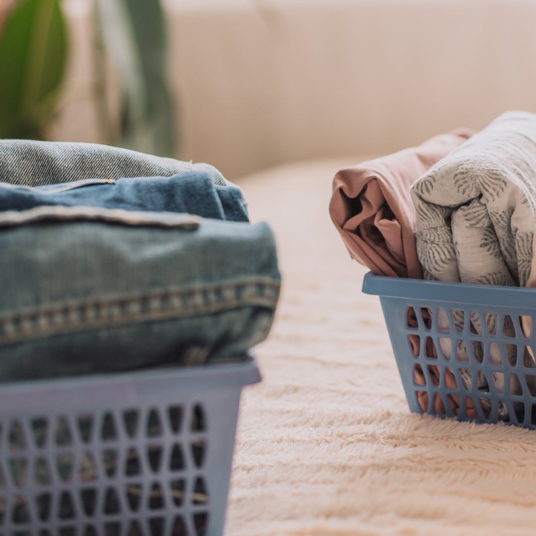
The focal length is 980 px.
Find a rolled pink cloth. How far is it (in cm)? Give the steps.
Position in the image: (385, 206)
Opposite edges: (359, 262), (429, 139)
Span in pixels = √((429 − 359)² + (262 − 139)²) = 142 px
Real span ≈ 10.8 cm
Depth = focal length × real span ÷ span in pixels = 980 × 10.8 ÷ 142 = 74.5 cm
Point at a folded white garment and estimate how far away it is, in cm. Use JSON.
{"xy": [488, 199], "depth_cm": 69.5}
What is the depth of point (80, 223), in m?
0.57
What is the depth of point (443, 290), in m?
0.71
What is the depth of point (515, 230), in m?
0.71
